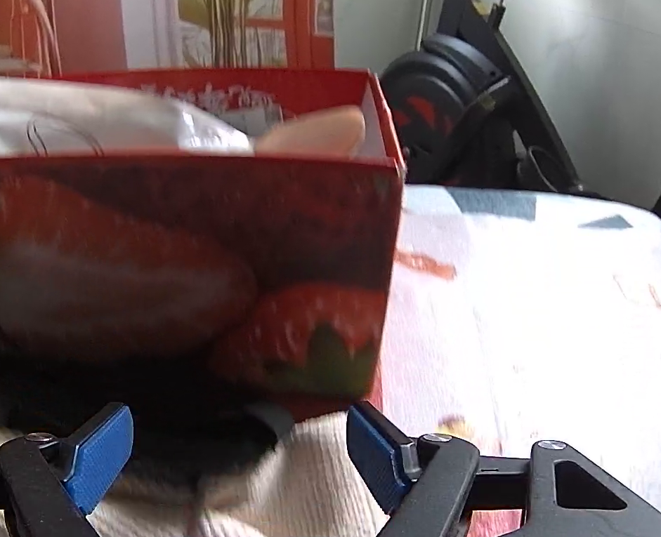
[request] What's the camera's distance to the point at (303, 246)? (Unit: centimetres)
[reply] 22.5
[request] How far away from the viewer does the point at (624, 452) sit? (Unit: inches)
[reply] 9.6
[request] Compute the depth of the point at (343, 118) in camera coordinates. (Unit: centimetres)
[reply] 21.6
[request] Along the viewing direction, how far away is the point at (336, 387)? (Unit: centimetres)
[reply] 26.5
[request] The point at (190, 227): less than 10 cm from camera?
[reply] No.
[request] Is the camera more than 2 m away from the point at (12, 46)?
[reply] No.
